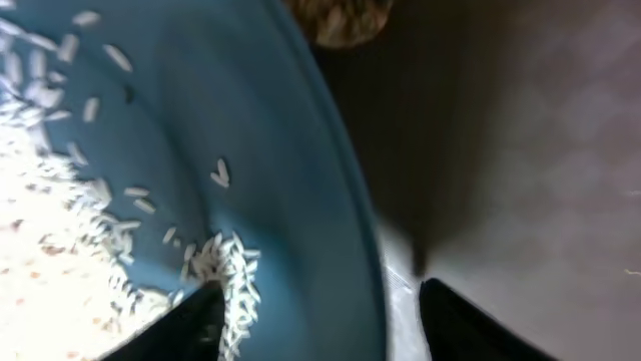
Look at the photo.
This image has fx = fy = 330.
pointing at the light blue bowl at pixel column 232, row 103: required horizontal and vertical move
Answer in inches.
=> left 0.8, then up 2.1
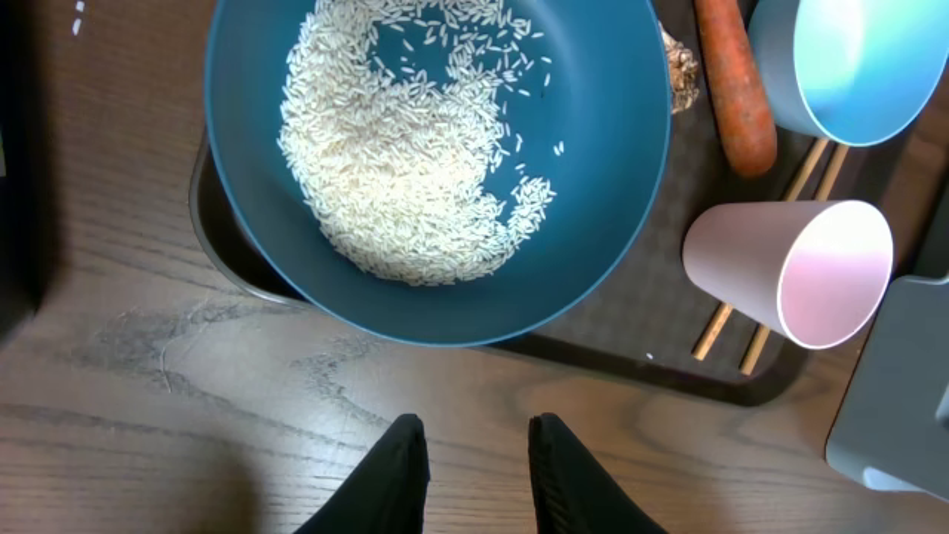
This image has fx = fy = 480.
pointing at the light blue bowl at pixel column 851, row 54: required horizontal and vertical move
Answer in inches.
=> right 9.3, then up 2.4
